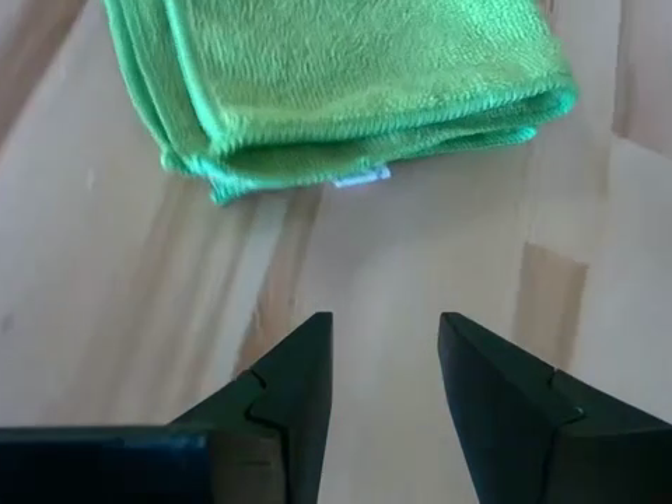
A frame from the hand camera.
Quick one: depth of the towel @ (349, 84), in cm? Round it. 15 centimeters
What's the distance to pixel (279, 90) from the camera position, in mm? 146 millimeters
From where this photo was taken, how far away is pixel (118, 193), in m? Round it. 0.14 meters
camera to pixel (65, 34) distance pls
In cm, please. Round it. 15 centimeters
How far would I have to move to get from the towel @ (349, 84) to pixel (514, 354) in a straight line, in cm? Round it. 11 centimeters
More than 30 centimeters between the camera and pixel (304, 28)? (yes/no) no
